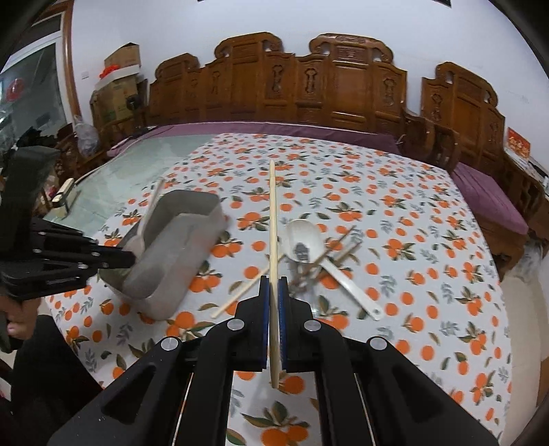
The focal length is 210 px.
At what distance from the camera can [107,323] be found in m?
0.215

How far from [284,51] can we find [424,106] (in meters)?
0.956

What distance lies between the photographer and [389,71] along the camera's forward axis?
2.755 feet

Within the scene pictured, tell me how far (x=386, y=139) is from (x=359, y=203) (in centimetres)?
87.8

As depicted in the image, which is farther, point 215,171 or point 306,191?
point 215,171

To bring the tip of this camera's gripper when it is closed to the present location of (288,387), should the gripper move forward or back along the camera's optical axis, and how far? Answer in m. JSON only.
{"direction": "forward", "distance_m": 0.044}

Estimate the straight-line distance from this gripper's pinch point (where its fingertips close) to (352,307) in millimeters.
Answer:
156

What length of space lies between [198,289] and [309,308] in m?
0.213

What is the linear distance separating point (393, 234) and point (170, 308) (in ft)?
1.189

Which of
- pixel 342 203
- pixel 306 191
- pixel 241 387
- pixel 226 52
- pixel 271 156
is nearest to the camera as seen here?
pixel 241 387

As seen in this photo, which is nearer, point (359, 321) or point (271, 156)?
point (359, 321)

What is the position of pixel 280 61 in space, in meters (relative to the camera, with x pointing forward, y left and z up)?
(1.041, -0.050, 1.100)

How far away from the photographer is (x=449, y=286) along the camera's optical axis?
9.28 inches

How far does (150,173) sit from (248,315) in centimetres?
63.8

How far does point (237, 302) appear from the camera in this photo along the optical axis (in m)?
0.253

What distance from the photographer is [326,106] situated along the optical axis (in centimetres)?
109.8

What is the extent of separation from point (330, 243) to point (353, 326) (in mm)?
136

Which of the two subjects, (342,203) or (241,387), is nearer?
(241,387)

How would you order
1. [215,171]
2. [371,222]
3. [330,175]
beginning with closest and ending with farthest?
[371,222], [330,175], [215,171]

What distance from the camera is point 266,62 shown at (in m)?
1.075

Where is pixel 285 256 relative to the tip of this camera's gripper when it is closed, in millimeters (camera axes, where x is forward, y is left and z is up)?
(173, -16, 1)

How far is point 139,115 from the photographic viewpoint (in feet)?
4.805

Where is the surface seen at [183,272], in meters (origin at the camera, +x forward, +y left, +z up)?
(0.251, 0.115, -0.053)

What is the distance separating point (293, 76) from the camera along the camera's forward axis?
3.527 feet

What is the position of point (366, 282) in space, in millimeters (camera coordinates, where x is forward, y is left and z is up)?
(261, -127, -70)

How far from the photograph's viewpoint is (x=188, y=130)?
1.276 meters

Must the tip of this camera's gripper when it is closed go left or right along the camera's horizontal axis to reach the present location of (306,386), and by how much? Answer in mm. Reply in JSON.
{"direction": "right", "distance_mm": 34}
